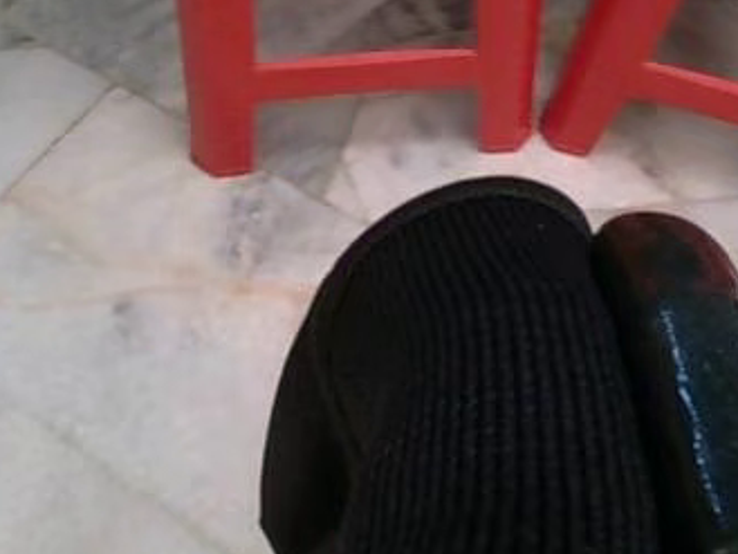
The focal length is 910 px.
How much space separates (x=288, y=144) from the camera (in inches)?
36.86

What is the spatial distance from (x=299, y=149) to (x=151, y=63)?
0.620ft

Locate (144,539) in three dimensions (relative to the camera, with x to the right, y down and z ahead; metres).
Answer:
(-0.178, 0.209, 0.738)

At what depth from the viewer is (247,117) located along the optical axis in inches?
33.43

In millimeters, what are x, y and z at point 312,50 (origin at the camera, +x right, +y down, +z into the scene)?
(-59, -243, 997)

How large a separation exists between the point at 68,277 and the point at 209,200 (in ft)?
0.48

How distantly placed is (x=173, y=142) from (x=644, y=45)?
46.3cm

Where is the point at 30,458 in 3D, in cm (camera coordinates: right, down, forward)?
(-27.7, 15.0, 77.1)

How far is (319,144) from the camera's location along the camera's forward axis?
3.075 feet

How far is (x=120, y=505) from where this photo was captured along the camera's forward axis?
75.1cm

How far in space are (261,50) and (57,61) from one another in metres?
0.21

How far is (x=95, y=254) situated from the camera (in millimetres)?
868

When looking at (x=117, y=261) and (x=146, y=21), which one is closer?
(x=117, y=261)

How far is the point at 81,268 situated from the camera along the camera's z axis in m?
0.86

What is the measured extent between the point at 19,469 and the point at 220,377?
17.7 cm

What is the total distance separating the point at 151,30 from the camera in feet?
3.30

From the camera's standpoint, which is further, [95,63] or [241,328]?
[95,63]

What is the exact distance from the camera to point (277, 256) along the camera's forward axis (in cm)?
87.0

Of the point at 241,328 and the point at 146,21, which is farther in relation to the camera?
the point at 146,21

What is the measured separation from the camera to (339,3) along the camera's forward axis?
102.9 cm

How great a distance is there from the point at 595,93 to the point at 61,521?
59.9 centimetres
